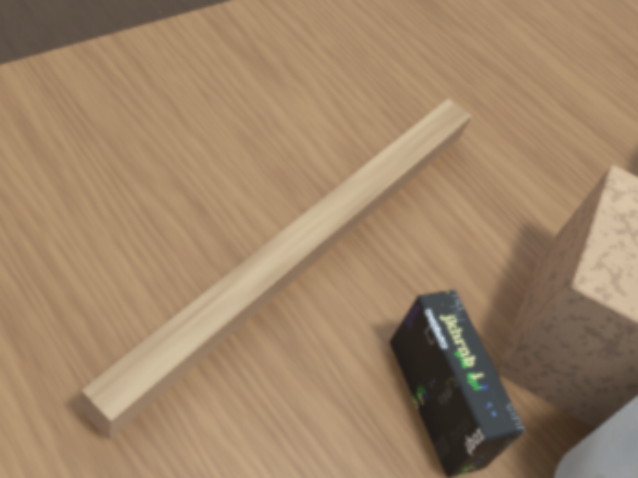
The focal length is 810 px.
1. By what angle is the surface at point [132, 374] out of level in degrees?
Approximately 0°.
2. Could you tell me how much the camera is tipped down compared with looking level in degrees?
Approximately 51°.
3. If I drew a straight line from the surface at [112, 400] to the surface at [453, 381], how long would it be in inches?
Approximately 5.1 inches.
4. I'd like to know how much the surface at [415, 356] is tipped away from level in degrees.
Approximately 90°.
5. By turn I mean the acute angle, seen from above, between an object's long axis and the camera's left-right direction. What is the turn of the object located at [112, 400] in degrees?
Approximately 50°.
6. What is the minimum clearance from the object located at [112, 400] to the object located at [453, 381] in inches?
Approximately 2.0 inches.
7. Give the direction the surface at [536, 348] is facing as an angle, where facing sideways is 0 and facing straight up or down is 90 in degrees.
Approximately 0°.
